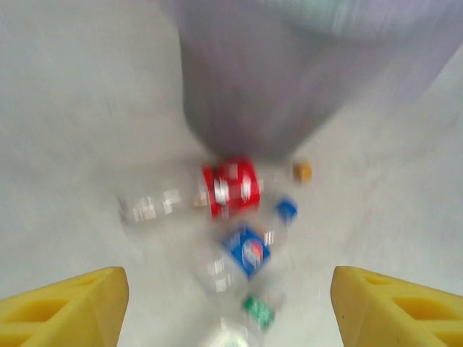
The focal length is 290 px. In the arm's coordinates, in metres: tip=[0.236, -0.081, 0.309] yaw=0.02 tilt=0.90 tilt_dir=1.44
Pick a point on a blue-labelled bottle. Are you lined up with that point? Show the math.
Blue-labelled bottle: at (246, 251)
Spot straight below the gripper: (186, 298)
Offset right in the picture ≈ 0.064 m
Offset up in the picture ≈ 0.049 m
Picture right, in the arm's axes = (cos(yaw), sin(yaw)) = (cos(0.02), sin(0.02)) = (1.000, 0.020)
Picture up, in the arm's axes = (-sin(yaw), cos(yaw)) = (-0.020, 1.000)
Move = offset right * picture right + offset up * picture up = 0.064 * (1.000, 0.020) + 0.049 * (-0.020, 1.000) = (0.063, 0.050) m
New position = tip + move = (0.236, -0.081) + (0.063, 0.050) = (0.299, -0.031) m
Distance to move = sqrt(0.063^2 + 0.050^2) = 0.080 m
Lined up (within 0.02 m)? 0.080 >= 0.02, so no
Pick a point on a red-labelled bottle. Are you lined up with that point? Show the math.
Red-labelled bottle: at (230, 189)
Spot straight below the gripper: (186, 298)
Offset right in the picture ≈ 0.043 m
Offset up in the picture ≈ 0.119 m
Picture right, in the arm's axes = (cos(yaw), sin(yaw)) = (cos(0.02), sin(0.02)) = (1.000, 0.020)
Picture up, in the arm's axes = (-sin(yaw), cos(yaw)) = (-0.020, 1.000)
Move = offset right * picture right + offset up * picture up = 0.043 * (1.000, 0.020) + 0.119 * (-0.020, 1.000) = (0.041, 0.120) m
New position = tip + move = (0.236, -0.081) + (0.041, 0.120) = (0.277, 0.039) m
Distance to move = sqrt(0.041^2 + 0.120^2) = 0.127 m
Lined up (within 0.02 m)? 0.127 >= 0.02, so no
